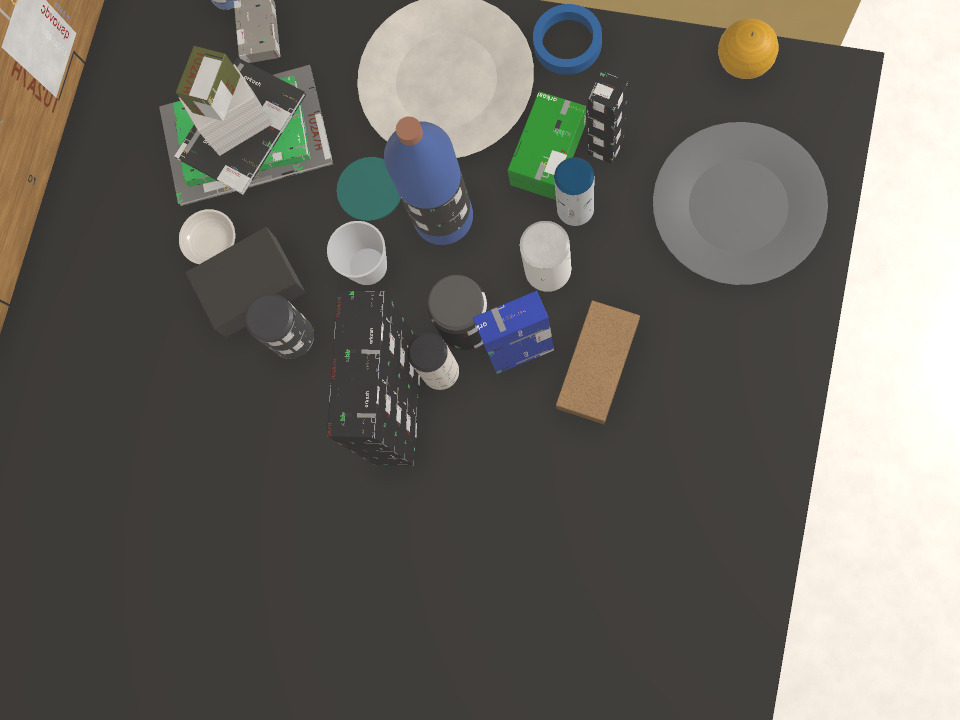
Q1. How far is the surface at (861, 251) from me, looking through this camera (centimeters)?
A1. 247cm.

Q2. How far is the box near (208, 83) from where the picture was taken (centimeters)?
A2. 146cm.

Q3. What depth would a depth sensor at the camera report for the bottle near (429, 180) (centimeters)?
A3. 136cm.

Q4. Estimate how far from the lens the surface at (215, 27) is. [centimeters]
A4. 171cm.

